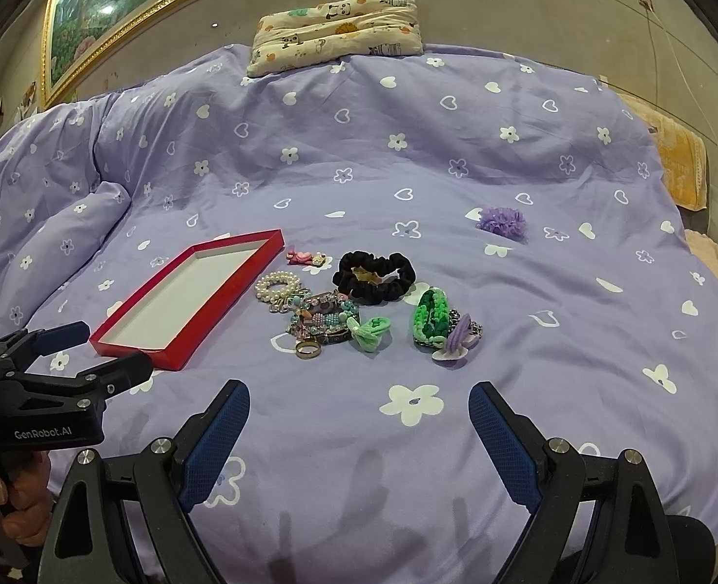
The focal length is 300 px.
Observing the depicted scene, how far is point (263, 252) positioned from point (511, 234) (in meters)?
0.361

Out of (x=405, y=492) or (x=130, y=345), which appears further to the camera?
(x=130, y=345)

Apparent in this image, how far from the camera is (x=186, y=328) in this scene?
267 millimetres

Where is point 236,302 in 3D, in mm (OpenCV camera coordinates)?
(-152, 13, 352)

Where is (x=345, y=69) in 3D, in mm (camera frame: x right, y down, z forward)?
(-32, -543, 585)

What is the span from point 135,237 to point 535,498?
2.877 feet

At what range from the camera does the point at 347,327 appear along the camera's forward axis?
0.283 metres

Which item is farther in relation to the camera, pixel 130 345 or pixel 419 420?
pixel 130 345

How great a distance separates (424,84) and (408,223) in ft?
1.229

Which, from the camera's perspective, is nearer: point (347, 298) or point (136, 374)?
point (136, 374)

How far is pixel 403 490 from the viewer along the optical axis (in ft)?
0.469

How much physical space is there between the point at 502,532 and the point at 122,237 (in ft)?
3.172

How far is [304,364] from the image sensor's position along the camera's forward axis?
0.247m

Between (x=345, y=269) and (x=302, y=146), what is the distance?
0.441m

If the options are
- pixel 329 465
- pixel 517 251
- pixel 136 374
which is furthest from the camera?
pixel 517 251

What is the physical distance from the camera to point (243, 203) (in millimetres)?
620

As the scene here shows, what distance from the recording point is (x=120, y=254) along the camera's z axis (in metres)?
0.576

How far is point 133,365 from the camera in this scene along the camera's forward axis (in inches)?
5.19

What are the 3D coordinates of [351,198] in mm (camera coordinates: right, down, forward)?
(-15, -180, 560)

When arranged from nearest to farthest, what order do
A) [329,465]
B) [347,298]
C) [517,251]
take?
[329,465]
[347,298]
[517,251]

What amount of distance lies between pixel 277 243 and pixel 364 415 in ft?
1.106

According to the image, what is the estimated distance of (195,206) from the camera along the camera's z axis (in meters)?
0.642

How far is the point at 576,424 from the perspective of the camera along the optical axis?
15.5cm
